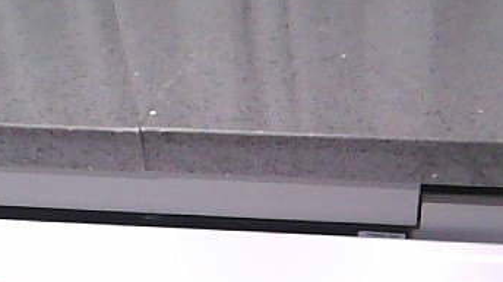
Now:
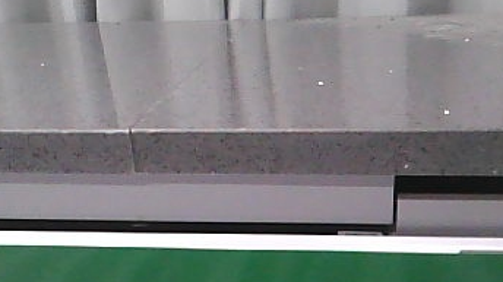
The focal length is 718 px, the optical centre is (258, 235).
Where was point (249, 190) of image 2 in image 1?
[266, 189]
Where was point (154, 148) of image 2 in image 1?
[165, 147]
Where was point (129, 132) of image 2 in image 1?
[139, 130]
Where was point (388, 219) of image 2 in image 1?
[412, 221]
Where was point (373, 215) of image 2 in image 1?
[396, 216]
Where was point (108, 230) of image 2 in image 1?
[119, 222]
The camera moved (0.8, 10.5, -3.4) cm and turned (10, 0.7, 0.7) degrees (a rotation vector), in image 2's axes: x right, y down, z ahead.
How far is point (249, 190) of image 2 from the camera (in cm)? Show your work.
Same point in image 1: (266, 189)
Lens distortion: small
Corrected for the turn = (266, 189) rotated by (-10, -0.7, -0.7) degrees = (257, 315)
Disparity in y = 315 − 190 = 125 px
Pixels from centre = 315 − 235 = 80 px
Depth = (focal length × move down − pixels from centre × move ahead) ÷ disparity = (718 × 10.5 − 80 × (-3.4)) ÷ 125 = (7539 − (-272)) ÷ 125 = 7811 ÷ 125 = 62.5 cm
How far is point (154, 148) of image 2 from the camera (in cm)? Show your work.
Same point in image 1: (165, 147)
Lens distortion: small
Corrected for the turn = (165, 147) rotated by (-10, -0.7, -0.7) degrees = (156, 274)
Disparity in y = 274 − 148 = 126 px
Pixels from centre = 274 − 235 = 39 px
Depth = (focal length × move down − pixels from centre × move ahead) ÷ disparity = (718 × 10.5 − 39 × (-3.4)) ÷ 126 = (7539 − (-132.6)) ÷ 126 = 7671.6 ÷ 126 = 60.9 cm
